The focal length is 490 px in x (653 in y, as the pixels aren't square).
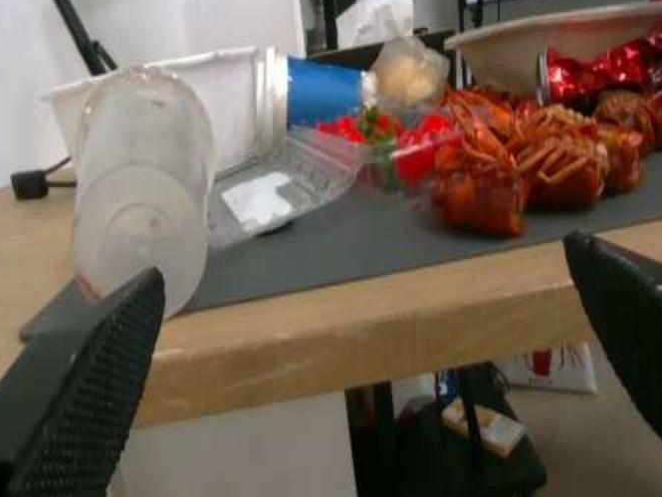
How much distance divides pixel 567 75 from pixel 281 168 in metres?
0.24

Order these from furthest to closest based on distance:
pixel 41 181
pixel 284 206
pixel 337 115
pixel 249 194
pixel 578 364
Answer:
pixel 578 364 > pixel 41 181 > pixel 337 115 > pixel 249 194 > pixel 284 206

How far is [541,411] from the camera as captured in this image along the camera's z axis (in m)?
1.41

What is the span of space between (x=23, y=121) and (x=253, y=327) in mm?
806

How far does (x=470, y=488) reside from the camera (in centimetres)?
110.5

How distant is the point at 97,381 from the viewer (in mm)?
88

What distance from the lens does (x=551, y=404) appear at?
142.3 cm

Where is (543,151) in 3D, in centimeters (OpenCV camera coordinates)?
(10.9, -3.7, 24.8)

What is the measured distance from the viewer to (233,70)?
467 mm

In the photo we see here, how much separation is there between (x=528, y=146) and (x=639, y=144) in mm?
54

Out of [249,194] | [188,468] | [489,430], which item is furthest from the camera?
[489,430]

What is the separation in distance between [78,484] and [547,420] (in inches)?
58.25

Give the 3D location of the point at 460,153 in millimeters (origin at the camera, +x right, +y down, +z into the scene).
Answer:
(71, -38, 264)

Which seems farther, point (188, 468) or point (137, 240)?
point (188, 468)

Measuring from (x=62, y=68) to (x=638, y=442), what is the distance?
1447 mm

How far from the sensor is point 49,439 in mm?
73

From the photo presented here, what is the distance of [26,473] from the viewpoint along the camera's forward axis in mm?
68

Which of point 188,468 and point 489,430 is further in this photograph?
point 489,430

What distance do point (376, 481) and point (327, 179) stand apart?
952 millimetres

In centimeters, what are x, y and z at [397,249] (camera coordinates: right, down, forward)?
(3.5, 0.1, 24.9)

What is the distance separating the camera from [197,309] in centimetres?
22.7

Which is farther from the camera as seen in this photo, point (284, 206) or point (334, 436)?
point (334, 436)

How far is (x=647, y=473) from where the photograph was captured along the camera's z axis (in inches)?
46.10
